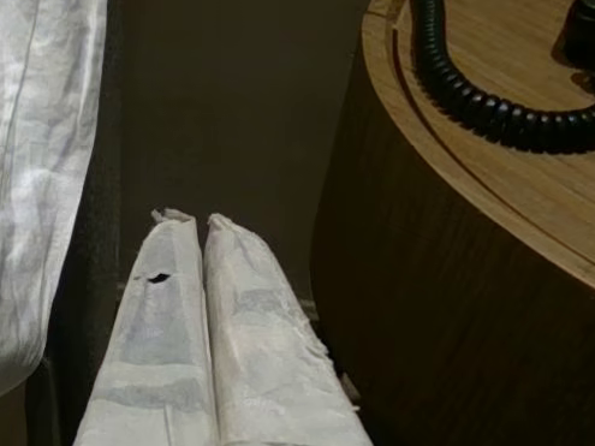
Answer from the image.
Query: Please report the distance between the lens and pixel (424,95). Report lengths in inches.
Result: 15.6
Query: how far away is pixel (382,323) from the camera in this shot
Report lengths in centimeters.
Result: 40.3
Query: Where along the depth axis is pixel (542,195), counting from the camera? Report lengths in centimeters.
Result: 35.6
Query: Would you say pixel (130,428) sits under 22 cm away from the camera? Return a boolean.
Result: true
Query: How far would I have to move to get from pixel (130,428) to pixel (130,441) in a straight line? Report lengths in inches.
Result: 0.1
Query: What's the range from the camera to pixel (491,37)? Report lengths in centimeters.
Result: 43.7
